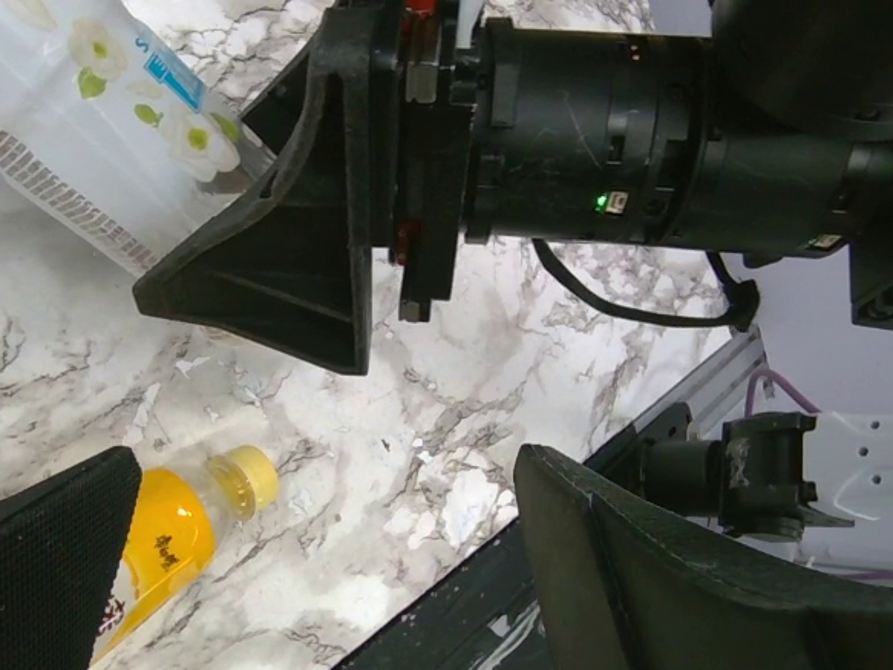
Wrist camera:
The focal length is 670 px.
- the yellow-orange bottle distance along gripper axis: 0.043 m.
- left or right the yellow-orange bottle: Left.
